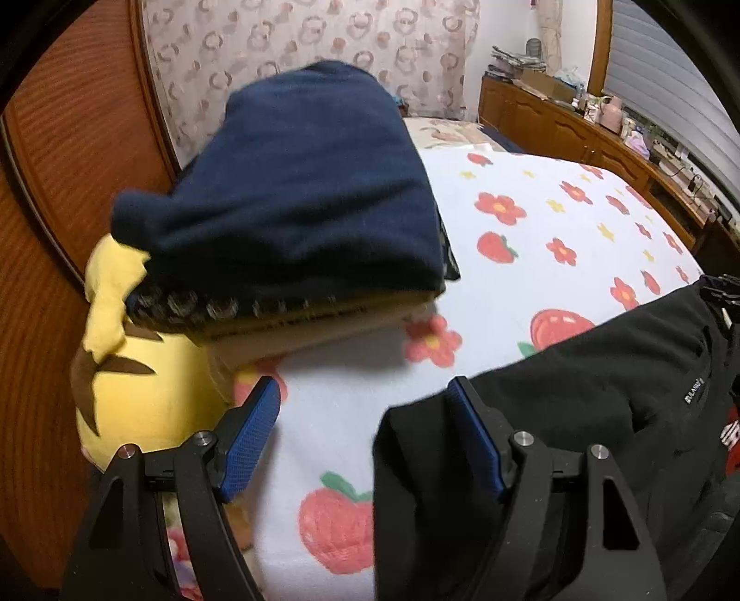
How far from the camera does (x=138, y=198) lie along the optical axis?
0.295 ft

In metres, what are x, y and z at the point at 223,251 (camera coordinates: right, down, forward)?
(-0.056, -0.024, 0.105)

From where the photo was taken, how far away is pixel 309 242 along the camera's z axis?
10.6 centimetres

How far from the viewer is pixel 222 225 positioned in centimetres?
9.9

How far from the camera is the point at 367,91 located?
17.8 centimetres

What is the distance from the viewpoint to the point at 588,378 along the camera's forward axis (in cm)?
12.3

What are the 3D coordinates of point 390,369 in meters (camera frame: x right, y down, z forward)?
(0.014, 0.030, 0.139)

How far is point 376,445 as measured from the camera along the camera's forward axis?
11.7 centimetres

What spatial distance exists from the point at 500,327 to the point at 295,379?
0.391 ft

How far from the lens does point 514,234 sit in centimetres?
21.0

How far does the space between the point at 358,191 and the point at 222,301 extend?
7.7cm

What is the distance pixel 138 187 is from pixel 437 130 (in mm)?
1224

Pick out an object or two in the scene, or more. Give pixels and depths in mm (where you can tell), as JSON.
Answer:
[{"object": "wooden slatted door", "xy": [70, 162]}, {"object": "black garment", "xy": [578, 416], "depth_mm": 111}, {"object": "yellow plush toy", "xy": [139, 393], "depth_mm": 209}, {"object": "flowered bed cover", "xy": [532, 231], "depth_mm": 214}]

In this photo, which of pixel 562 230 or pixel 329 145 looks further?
pixel 562 230

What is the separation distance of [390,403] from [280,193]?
0.106 metres

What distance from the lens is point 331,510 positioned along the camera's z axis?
97 millimetres

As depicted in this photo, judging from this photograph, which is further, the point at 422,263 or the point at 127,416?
the point at 127,416

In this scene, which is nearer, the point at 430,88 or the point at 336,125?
the point at 336,125
